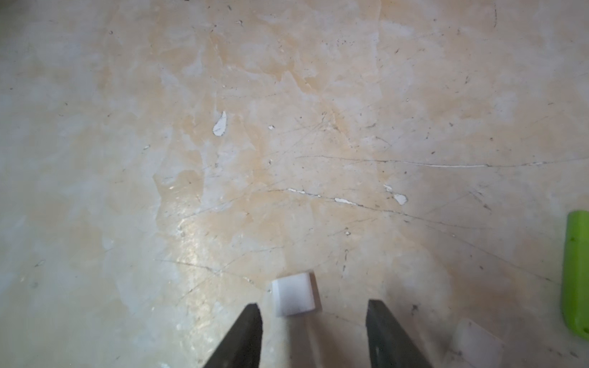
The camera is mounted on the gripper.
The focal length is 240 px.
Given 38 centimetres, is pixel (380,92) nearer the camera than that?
yes

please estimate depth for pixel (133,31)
roughly 19.2 centimetres

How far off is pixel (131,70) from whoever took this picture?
roughly 18.0 centimetres

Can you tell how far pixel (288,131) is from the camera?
roughly 15.3 centimetres

